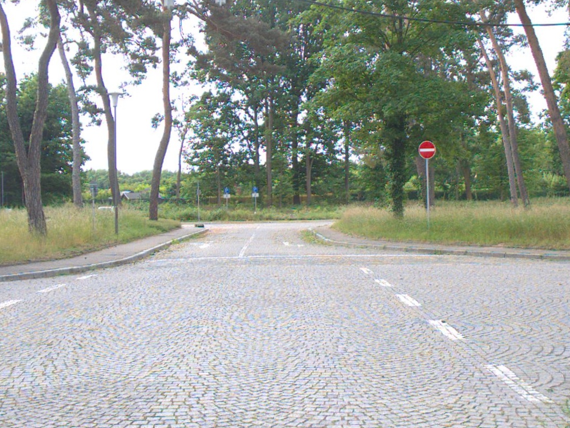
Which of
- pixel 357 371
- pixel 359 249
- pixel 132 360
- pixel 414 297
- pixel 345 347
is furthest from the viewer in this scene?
pixel 359 249

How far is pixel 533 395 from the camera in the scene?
681cm

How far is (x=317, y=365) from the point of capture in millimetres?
8086

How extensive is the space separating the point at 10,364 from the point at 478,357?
456 centimetres

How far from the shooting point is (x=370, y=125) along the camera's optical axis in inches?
1287

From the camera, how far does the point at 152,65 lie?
57732 millimetres

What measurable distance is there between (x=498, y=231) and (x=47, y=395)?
22218 millimetres

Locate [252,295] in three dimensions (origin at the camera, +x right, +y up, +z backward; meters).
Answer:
(-0.52, -1.25, -14.25)

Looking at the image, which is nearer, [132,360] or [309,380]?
[309,380]

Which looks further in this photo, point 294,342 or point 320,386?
point 294,342

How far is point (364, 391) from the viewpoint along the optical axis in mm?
7001

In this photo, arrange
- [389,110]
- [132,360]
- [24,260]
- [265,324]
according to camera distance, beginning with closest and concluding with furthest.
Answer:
[132,360] → [265,324] → [24,260] → [389,110]

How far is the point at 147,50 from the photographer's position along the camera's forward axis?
58158 mm

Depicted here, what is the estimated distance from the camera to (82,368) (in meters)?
8.18

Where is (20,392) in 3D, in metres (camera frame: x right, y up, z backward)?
(-2.16, -1.40, -7.24)

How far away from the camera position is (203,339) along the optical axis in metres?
9.70

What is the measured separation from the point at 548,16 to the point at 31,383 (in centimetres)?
2212

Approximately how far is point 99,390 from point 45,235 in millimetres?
21436

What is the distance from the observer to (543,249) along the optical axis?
82.7 ft

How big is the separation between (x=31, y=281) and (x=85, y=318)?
23.2 ft

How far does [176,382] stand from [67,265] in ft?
51.5

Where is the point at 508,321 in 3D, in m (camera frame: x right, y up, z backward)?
(2.77, -1.26, -10.85)

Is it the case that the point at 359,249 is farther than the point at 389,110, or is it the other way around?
the point at 389,110
